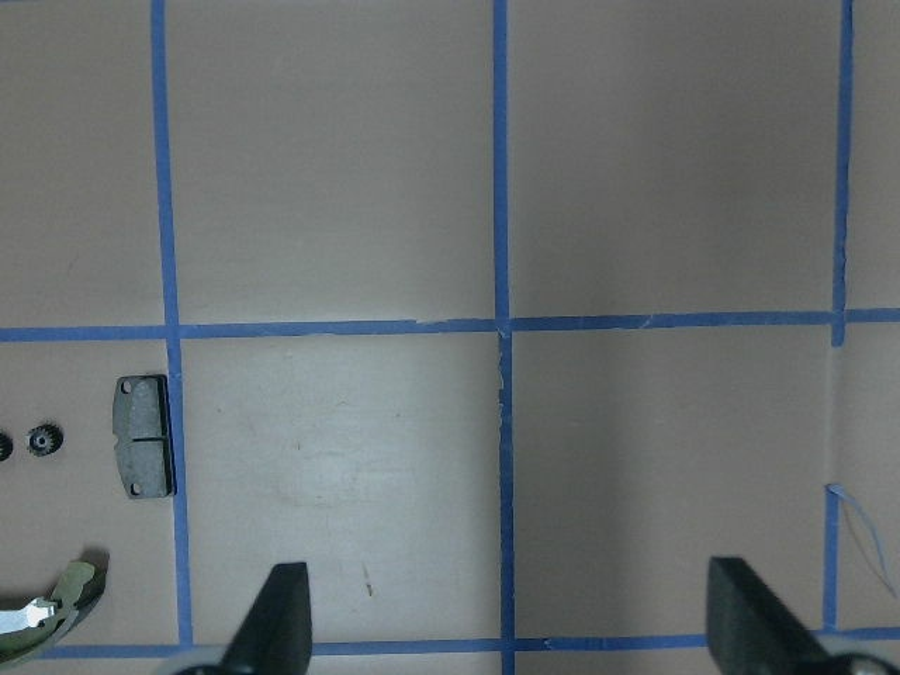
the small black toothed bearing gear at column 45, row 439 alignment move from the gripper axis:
30.7cm left and 4.7cm down
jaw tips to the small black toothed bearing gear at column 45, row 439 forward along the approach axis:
30.5cm
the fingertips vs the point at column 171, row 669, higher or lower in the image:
higher
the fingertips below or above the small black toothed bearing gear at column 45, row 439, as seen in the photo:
below
